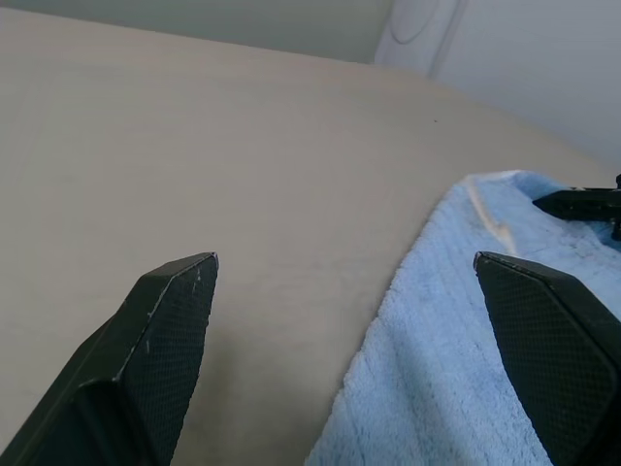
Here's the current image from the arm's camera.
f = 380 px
**Question:** Could you figure out which of the point at [567, 399] and the point at [439, 336] is farther away?
**Answer:** The point at [439, 336]

**Question:** distance camera the point at [453, 373]
(Unit: centimeters)
**Answer:** ~16.0 cm

**Question:** does the point at [588, 303] sit closer to the lens than the point at [440, 303] does
(Y/N)
**Answer:** Y

**Question:** What's the 3D distance the point at [567, 399] to the point at [453, 373], in centimeters?
**Answer:** ~9.9 cm

**Question:** Range to the point at [577, 395], in centimeters?
**Answer:** ~6.4 cm

**Question:** Tell me the distance from the viewpoint to the point at [354, 257]. (Unit: centimeters)
**Answer:** ~23.6 cm

